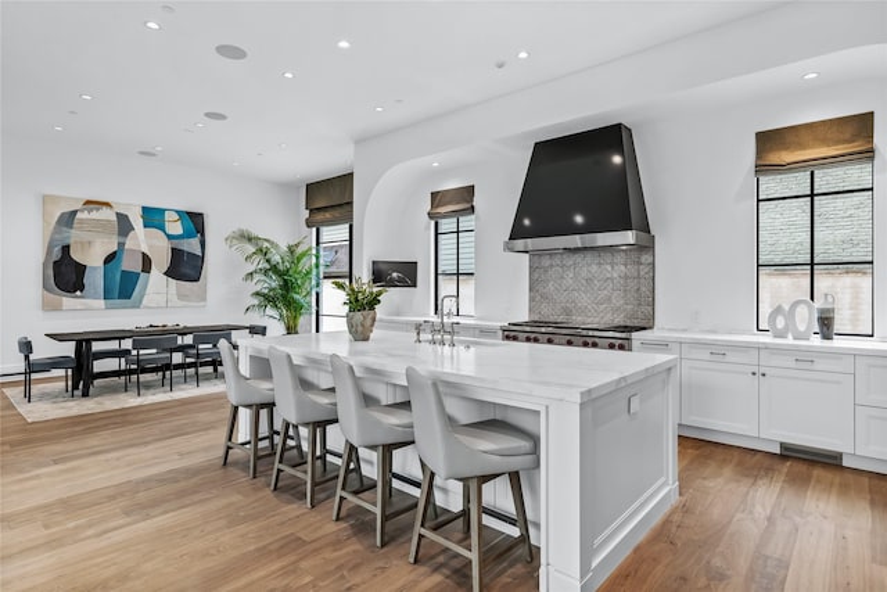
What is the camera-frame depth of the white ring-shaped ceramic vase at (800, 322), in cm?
410.9
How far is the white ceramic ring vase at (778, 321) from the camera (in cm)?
421.9
